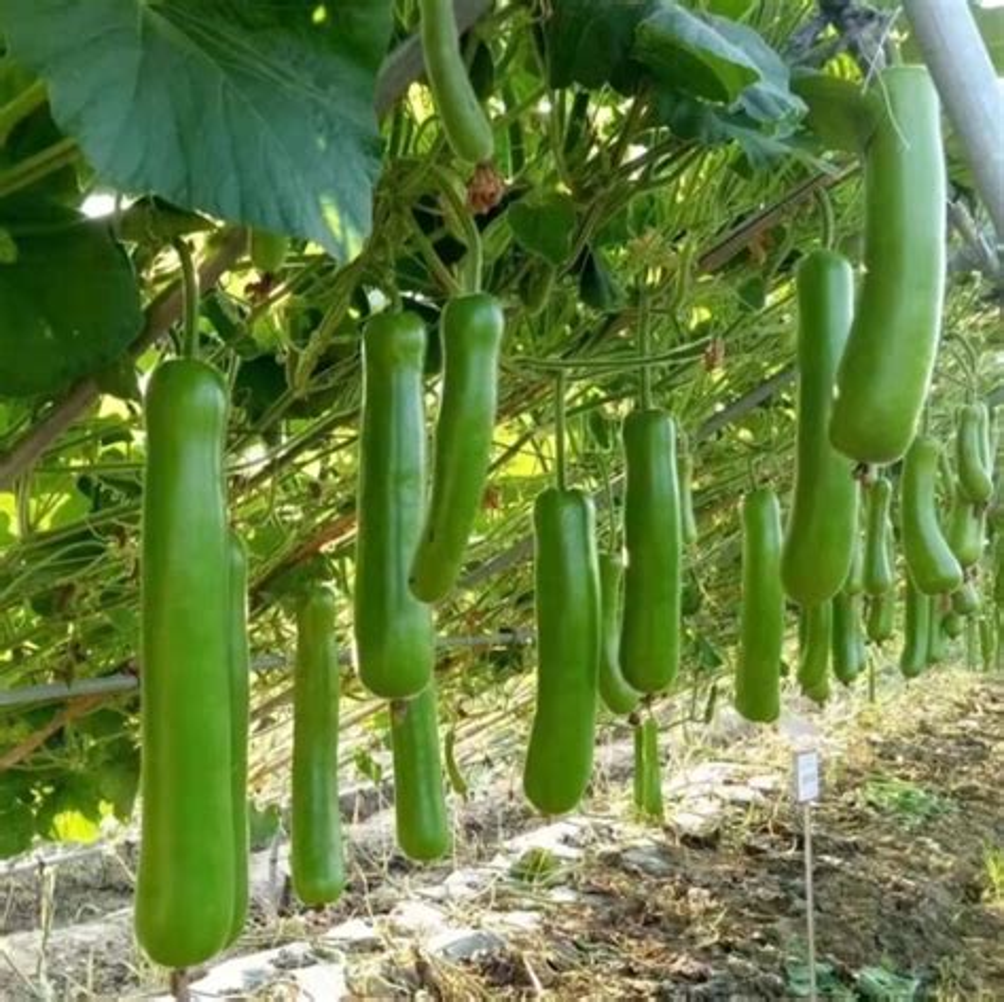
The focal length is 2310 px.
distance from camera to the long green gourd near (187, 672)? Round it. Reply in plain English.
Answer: Somewhere near 6 ft.
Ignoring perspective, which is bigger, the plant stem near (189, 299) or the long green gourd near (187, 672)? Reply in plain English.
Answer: the long green gourd
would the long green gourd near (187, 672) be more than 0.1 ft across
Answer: yes
